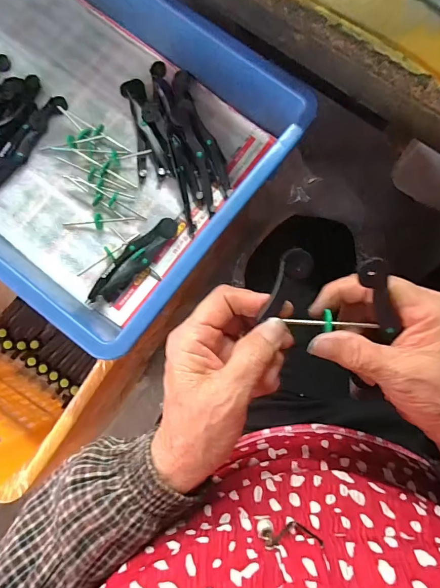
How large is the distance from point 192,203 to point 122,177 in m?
0.079

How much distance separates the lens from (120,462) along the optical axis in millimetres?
230

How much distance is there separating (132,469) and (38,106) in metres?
0.369

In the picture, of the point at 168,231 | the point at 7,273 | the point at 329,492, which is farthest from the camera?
the point at 168,231

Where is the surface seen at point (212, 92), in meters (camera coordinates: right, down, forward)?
(-0.008, -0.217, 0.386)

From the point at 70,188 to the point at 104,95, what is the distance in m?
0.114

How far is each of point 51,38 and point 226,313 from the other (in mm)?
396

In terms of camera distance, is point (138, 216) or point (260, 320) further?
point (138, 216)

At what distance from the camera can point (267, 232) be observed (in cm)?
49.1

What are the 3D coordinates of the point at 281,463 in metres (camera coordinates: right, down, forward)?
(0.046, 0.126, 0.270)

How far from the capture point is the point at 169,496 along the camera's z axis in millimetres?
210

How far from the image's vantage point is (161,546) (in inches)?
8.56

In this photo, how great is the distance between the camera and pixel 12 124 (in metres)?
0.370

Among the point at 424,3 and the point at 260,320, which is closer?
the point at 260,320

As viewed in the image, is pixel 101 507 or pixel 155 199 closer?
pixel 101 507

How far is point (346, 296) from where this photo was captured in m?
0.221

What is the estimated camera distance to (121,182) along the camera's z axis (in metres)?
0.377

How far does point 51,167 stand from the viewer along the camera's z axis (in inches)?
14.76

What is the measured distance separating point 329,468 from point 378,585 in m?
0.090

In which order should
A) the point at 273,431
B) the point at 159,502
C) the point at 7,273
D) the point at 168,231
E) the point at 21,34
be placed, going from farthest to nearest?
the point at 21,34
the point at 168,231
the point at 273,431
the point at 7,273
the point at 159,502

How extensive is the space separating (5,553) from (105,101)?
0.407m

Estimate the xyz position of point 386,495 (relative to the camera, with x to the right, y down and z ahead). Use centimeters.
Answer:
(11.2, 13.6, 24.2)

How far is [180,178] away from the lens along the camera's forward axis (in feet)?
1.192
